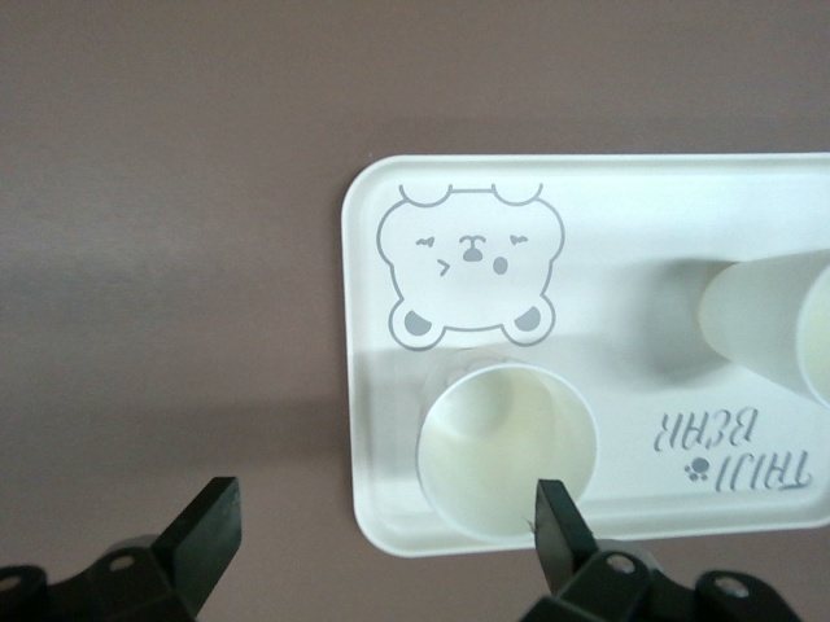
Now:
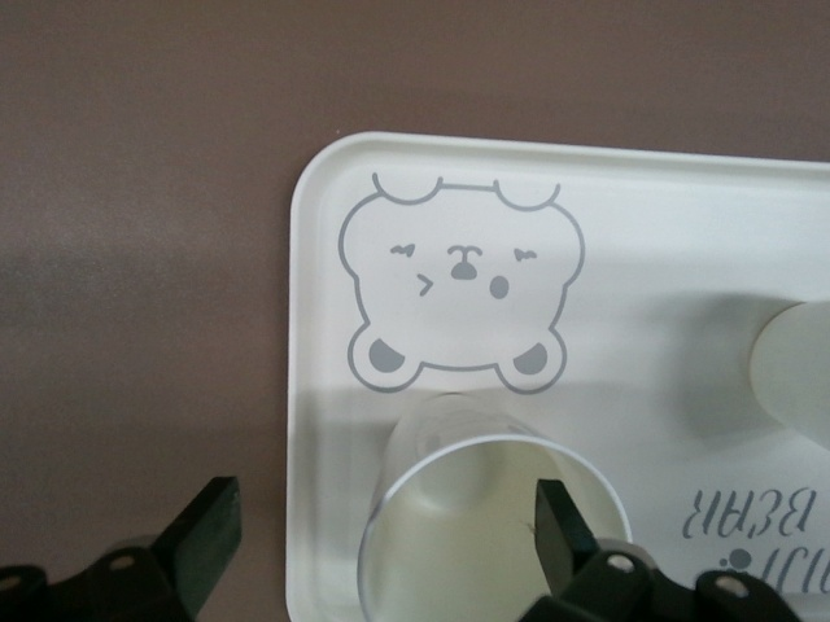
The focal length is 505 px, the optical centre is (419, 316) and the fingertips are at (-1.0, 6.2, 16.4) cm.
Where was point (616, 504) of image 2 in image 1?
[597, 427]
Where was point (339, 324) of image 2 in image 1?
[380, 301]
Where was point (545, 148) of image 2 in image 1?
[529, 157]
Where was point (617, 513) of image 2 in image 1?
[598, 435]
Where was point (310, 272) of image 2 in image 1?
[357, 264]
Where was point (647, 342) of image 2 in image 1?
[618, 301]
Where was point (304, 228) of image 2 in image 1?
[351, 231]
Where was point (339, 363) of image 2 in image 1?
[382, 331]
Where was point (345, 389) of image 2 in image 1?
[388, 350]
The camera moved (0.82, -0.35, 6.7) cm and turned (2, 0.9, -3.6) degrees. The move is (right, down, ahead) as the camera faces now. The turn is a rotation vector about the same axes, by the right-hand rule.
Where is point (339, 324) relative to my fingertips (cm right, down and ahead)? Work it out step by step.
Match in image 1: (380, 301)
Lens distortion: small
With the camera's turn undone = (380, 301) rotated by (-2, -0.9, 3.6) degrees = (373, 316)
Shift in x = 373 − 339 = 34 px
Pixels from centre = 373 − 419 = -46 px
Depth = (focal length × move right − pixels from centre × move ahead) / shift = (505 × 0.82 − (-46) × 6.7) / 34 = (414.1 − (-308.2)) / 34 = 722.3 / 34 = 21.2 cm
Right of the camera = (x − centre x) × depth / focal length = (339 − 419) × 21.2 / 505 = -3.4 cm
Down from the camera = (y − centre y) × depth / focal length = (324 − 316) × 21.2 / 505 = 0.3 cm
From the fingertips = (right, down, depth) − fingertips = (-3.4, 0.3, 21.2) − (-1.0, 6.2, 16.4) = (-2.4, -5.9, 4.8) cm
Between the fingers? no
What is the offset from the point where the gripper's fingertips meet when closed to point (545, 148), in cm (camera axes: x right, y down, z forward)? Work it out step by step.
Match in image 1: (529, 157)
Lens distortion: small
With the camera's turn undone = (529, 157) rotated by (-2, -0.9, 3.6) degrees = (529, 184)
Shift in y = 184 − 148 = 36 px
Pixels from centre = 184 − 316 = -132 px
Depth = (focal length × move down − pixels from centre × move ahead) / shift = (505 × (-0.35) − (-132) × 6.7) / 36 = (-176.75 − (-884.4)) / 36 = 707.65 / 36 = 19.7 cm
Right of the camera = (x − centre x) × depth / focal length = (545 − 419) × 19.7 / 505 = 4.9 cm
Down from the camera = (y − centre y) × depth / focal length = (148 − 316) × 19.7 / 505 = -6.6 cm
From the fingertips = (right, down, depth) − fingertips = (4.9, -6.6, 19.7) − (-1.0, 6.2, 16.4) = (5.9, -12.8, 3.3) cm
Between the fingers? no
